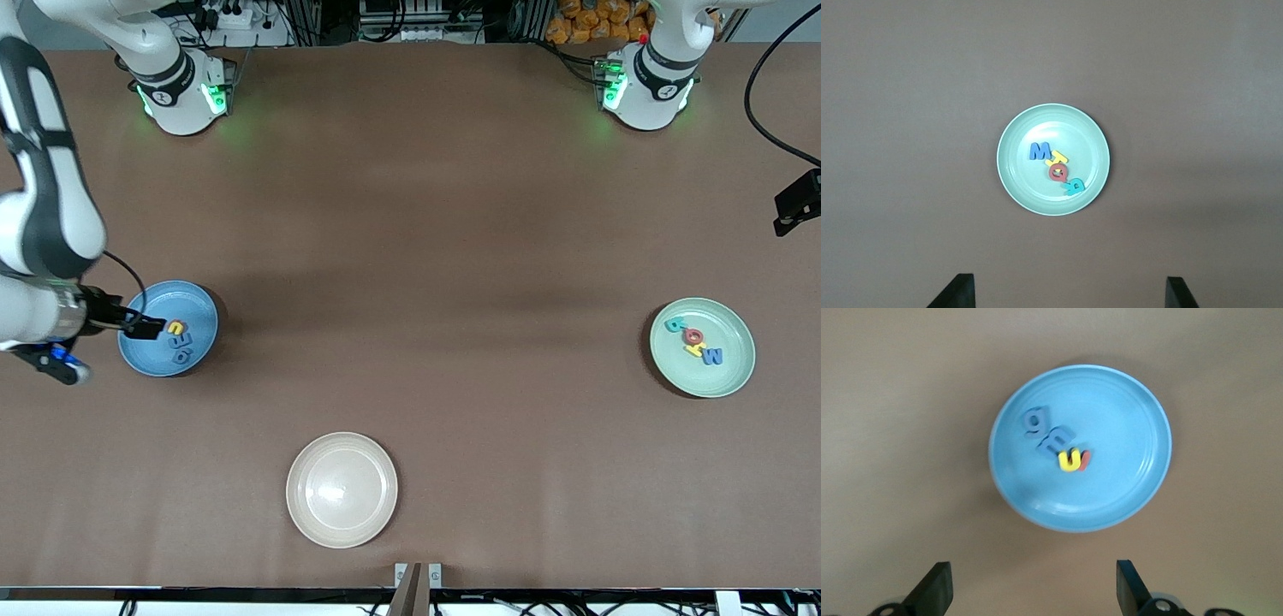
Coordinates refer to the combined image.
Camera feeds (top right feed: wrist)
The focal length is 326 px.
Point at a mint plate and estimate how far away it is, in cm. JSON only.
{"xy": [1022, 193], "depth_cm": 59.2}
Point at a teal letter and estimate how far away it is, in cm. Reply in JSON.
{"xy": [1076, 185], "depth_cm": 59.2}
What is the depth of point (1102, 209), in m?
0.608
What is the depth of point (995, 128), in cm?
59.3
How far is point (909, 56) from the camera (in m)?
0.580
